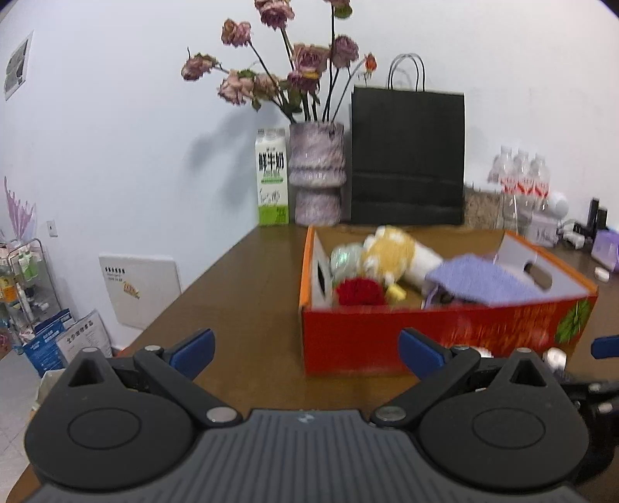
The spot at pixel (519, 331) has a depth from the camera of 0.205 m.
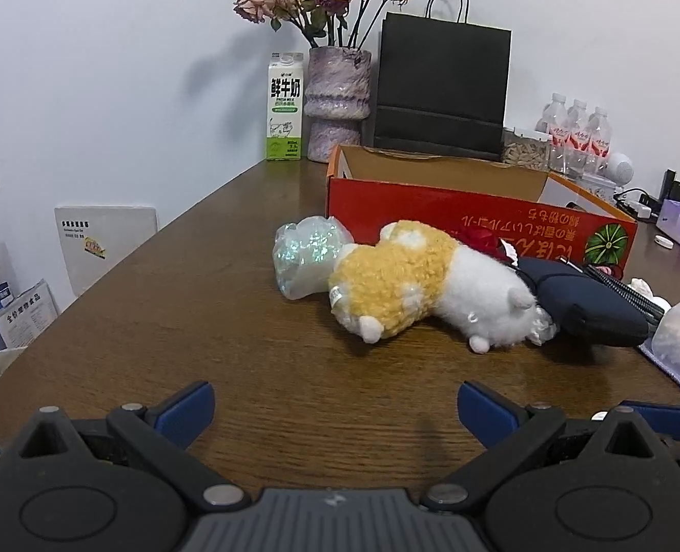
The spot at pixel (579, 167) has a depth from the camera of 0.708 m.
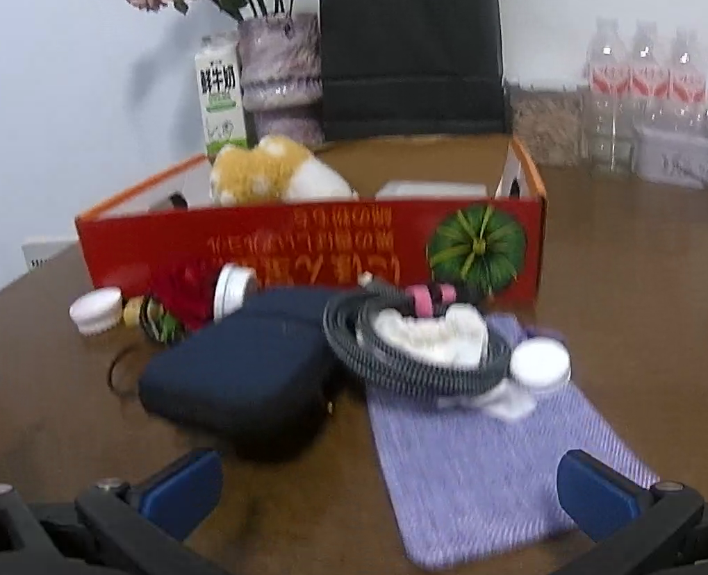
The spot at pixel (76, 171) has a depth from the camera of 1.087 m.
